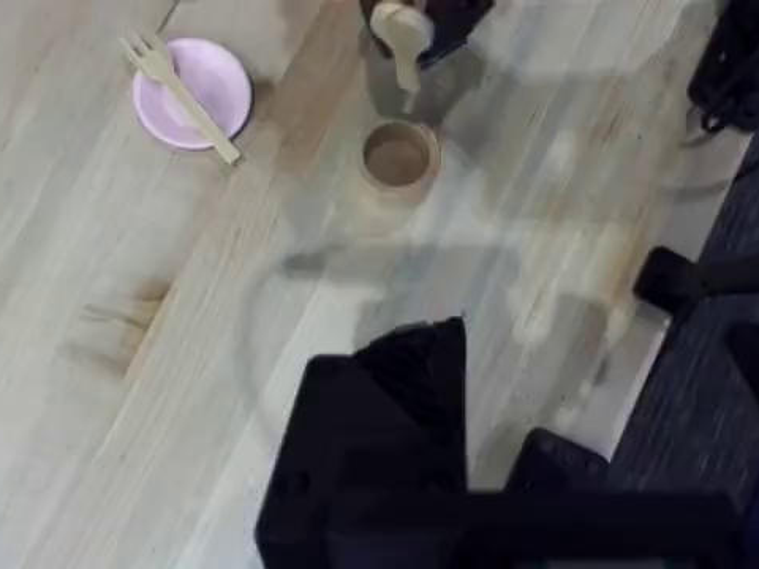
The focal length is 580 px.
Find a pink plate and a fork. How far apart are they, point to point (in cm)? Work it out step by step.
Pink plate: pixel (209, 68), depth ≈ 41.6 cm
Fork: pixel (149, 54), depth ≈ 40.3 cm
Difference in the image plane ≈ 3.6 cm
Depth difference = 41.6 - 40.3 = 1.3 cm
Straight-line distance = √(difference in the image plane² + depth difference²) = √(3.6² + 1.3²) = 3.8 cm
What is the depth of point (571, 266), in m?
0.46
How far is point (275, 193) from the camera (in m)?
0.43
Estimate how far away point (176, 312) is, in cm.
41.3
